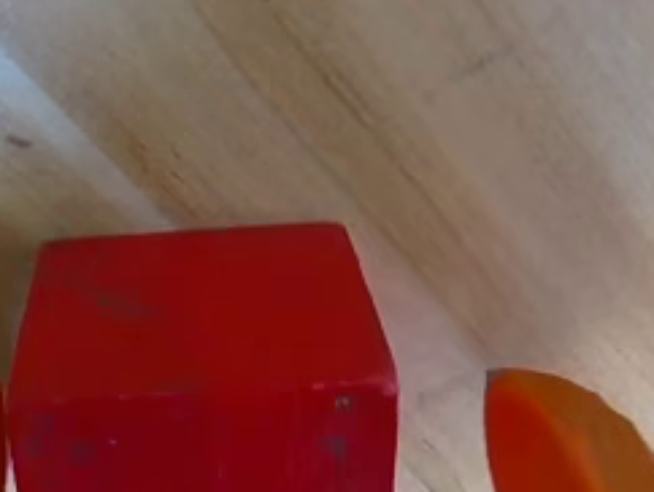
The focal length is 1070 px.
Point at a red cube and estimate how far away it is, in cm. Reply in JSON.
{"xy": [204, 417], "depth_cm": 10.8}
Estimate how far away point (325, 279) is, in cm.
12.6
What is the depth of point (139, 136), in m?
0.13
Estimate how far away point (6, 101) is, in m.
0.13
